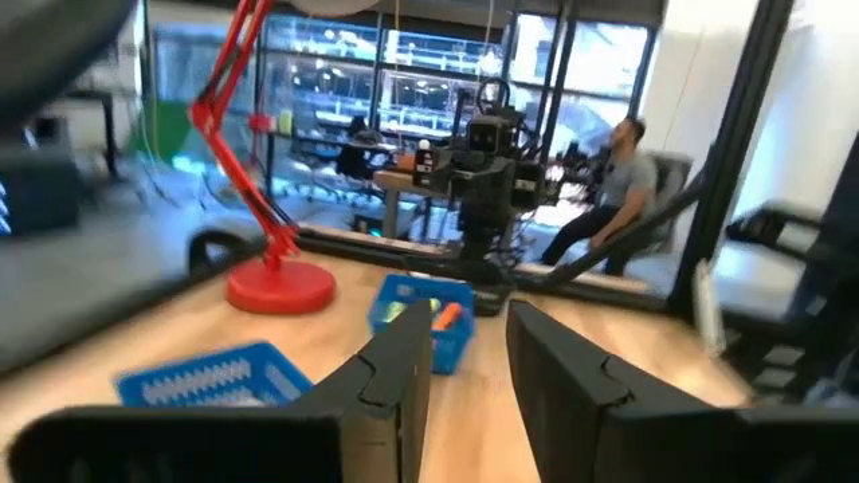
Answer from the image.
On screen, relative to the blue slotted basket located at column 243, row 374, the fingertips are higher.
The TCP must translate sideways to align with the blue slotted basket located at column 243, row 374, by 16.9 centimeters left.
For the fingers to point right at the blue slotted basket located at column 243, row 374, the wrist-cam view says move down.
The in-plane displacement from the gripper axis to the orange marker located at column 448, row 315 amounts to 0.9 centimeters right and 21.0 centimeters down.
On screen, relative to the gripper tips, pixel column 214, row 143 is higher.
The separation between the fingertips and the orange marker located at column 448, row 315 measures 43.5 centimeters.
